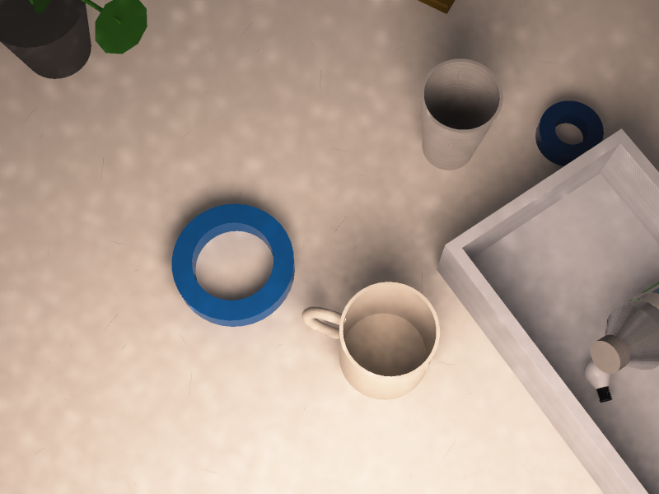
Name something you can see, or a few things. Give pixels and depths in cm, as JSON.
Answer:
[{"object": "mug", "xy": [382, 338], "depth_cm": 89.6}, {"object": "cup", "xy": [457, 107], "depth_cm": 93.5}]

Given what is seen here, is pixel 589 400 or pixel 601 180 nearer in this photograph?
pixel 589 400

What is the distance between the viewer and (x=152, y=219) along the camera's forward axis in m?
0.939

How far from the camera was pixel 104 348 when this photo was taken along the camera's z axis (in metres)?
0.899

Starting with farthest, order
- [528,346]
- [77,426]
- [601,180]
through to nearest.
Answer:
[601,180] → [77,426] → [528,346]

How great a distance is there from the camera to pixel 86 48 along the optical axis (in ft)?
3.183

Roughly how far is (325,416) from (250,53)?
0.381m

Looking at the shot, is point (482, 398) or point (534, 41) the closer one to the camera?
point (482, 398)

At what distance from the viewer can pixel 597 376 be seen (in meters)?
0.863

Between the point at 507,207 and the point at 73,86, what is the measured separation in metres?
0.455

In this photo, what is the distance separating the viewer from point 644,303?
0.822 m

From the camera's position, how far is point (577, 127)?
966 millimetres

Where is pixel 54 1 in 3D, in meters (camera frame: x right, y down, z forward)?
(-0.260, -0.233, 0.915)

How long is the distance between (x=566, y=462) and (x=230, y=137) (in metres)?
0.446

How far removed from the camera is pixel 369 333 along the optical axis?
0.898m

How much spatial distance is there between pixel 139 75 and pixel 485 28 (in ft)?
1.182

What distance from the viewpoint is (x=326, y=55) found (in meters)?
0.994

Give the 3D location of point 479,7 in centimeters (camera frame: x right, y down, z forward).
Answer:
(15.6, -25.0, 101.1)
